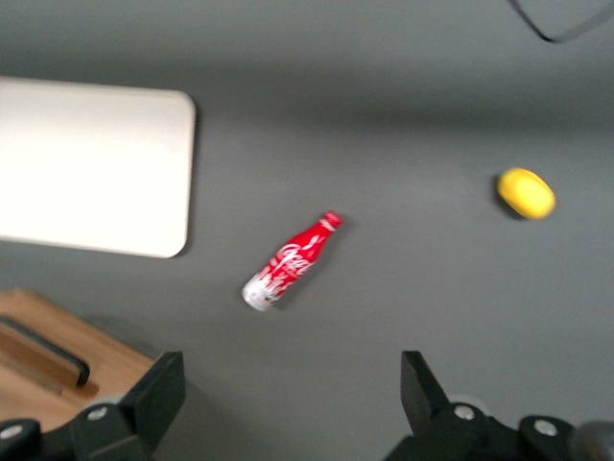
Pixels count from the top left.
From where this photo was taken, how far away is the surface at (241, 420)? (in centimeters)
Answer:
Approximately 64.4 cm.
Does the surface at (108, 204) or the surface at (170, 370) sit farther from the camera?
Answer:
The surface at (108, 204).
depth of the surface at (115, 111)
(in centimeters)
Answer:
Approximately 61.4 cm.
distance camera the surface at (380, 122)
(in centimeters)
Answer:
Approximately 57.5 cm.
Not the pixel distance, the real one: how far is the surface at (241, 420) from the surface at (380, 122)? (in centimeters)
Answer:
Approximately 55.5 cm.
